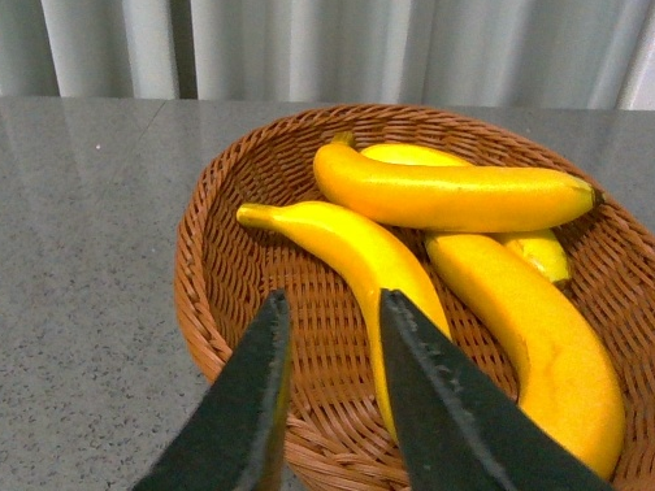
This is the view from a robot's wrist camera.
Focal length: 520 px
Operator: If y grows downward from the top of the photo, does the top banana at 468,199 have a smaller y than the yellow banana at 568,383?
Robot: Yes.
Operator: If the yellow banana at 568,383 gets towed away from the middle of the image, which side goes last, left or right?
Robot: Left.
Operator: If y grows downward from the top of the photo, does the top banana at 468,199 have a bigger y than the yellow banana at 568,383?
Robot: No.
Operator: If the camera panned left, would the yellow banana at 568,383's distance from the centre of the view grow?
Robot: Yes.
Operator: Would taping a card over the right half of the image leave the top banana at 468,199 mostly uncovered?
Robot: No.
